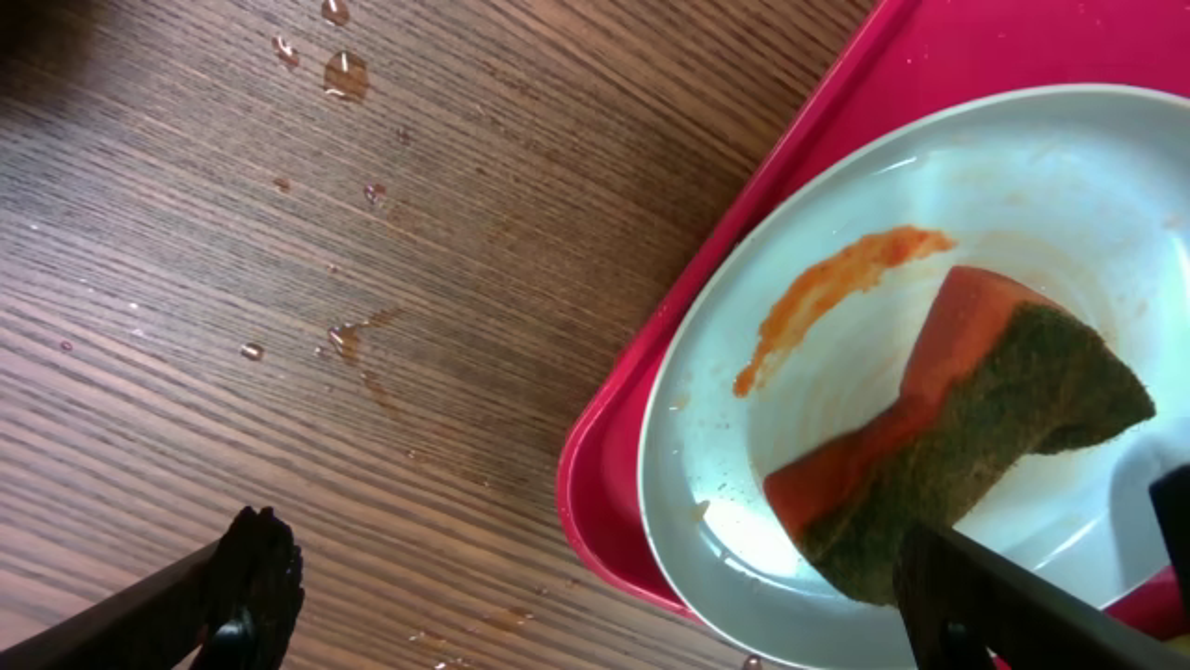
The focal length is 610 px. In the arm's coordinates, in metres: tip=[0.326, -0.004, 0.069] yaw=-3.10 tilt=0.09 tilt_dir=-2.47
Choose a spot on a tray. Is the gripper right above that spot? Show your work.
Tray: pixel (939, 53)
Where the gripper would land: (572, 345)
Gap right in the image ≈ 0.088 m
Gap up in the image ≈ 0.075 m
Image right, in the arm's axes = (cos(yaw), sin(yaw)) = (cos(-3.10), sin(-3.10)) = (-0.999, -0.042)
Image up, in the arm's axes = (-sin(yaw), cos(yaw)) = (0.042, -0.999)
Move = gap right * image right + gap up * image up = 0.088 * (-0.999, -0.042) + 0.075 * (0.042, -0.999) = (-0.085, -0.079) m
Goal = tip + move = (0.326, -0.004) + (-0.085, -0.079) = (0.241, -0.083) m
Distance to move = sqrt((-0.085)^2 + (-0.079)^2) = 0.116 m
Lined up (within 0.02 m)? 0.116 >= 0.02, so no
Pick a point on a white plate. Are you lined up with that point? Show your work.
White plate: pixel (1044, 170)
Where the gripper would land: (572, 345)
Gap right in the image ≈ 0.120 m
Gap up in the image ≈ 0.049 m
Image right, in the arm's axes = (cos(yaw), sin(yaw)) = (cos(-3.10), sin(-3.10)) = (-0.999, -0.042)
Image up, in the arm's axes = (-sin(yaw), cos(yaw)) = (0.042, -0.999)
Move = gap right * image right + gap up * image up = 0.120 * (-0.999, -0.042) + 0.049 * (0.042, -0.999) = (-0.118, -0.054) m
Goal = tip + move = (0.326, -0.004) + (-0.118, -0.054) = (0.208, -0.058) m
Distance to move = sqrt((-0.118)^2 + (-0.054)^2) = 0.130 m
Lined up (within 0.02 m)? 0.130 >= 0.02, so no
